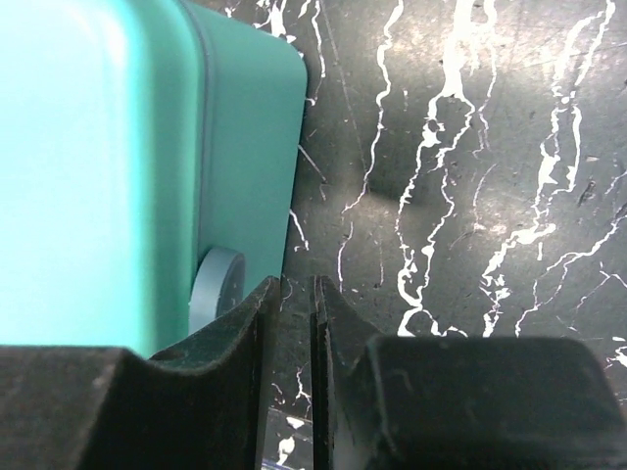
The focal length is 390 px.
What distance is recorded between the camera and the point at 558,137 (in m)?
0.201

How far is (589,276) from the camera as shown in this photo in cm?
22.1

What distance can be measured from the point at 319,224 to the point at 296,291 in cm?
5.6

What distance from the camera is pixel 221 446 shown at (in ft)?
0.220

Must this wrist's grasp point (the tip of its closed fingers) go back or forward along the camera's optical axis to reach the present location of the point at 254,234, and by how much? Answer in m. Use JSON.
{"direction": "forward", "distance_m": 0.041}

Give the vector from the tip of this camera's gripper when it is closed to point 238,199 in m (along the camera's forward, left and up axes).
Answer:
(0.011, 0.023, 0.033)

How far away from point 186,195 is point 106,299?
4.0 centimetres

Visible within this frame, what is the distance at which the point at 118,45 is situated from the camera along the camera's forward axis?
3.47 inches

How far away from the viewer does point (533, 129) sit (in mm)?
203

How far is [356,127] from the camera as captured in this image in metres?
0.228

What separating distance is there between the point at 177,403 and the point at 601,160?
0.766 feet

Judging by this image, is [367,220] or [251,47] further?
[367,220]

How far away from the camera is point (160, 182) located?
10.7cm

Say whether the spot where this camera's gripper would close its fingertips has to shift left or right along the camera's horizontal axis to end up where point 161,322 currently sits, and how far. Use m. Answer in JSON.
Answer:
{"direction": "left", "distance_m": 0.041}

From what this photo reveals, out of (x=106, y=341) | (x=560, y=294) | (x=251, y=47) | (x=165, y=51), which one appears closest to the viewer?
(x=165, y=51)

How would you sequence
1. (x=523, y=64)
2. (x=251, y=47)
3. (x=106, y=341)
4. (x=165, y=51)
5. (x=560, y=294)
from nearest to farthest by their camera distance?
(x=165, y=51), (x=106, y=341), (x=251, y=47), (x=523, y=64), (x=560, y=294)

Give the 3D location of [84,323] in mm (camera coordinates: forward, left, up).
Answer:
(123, 74, -27)

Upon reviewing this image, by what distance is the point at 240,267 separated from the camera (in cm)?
15.2

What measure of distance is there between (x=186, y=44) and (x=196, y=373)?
0.092 metres

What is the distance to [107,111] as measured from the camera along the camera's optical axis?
9.3 cm

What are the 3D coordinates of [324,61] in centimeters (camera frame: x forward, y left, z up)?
(21.9, -0.6, 10.1)

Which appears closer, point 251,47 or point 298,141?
point 251,47

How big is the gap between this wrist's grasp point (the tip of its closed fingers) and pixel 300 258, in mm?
120

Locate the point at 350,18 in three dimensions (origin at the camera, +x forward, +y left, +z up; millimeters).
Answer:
(208, -20, 120)

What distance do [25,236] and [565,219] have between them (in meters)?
0.249

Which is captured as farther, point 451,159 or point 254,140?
point 451,159

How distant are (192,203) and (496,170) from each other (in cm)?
17.1
